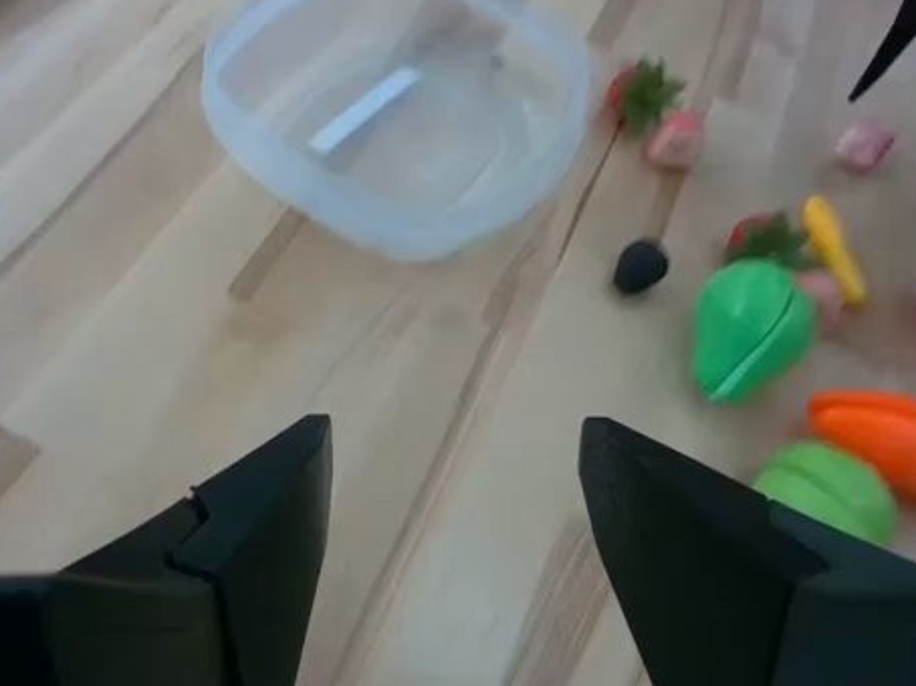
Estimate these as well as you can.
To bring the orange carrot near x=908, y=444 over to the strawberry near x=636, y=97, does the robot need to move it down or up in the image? up
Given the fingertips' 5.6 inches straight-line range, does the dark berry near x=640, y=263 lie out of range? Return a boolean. true
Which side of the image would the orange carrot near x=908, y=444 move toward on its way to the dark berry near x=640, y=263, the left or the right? left
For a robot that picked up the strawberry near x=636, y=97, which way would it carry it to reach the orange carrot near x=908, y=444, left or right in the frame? right
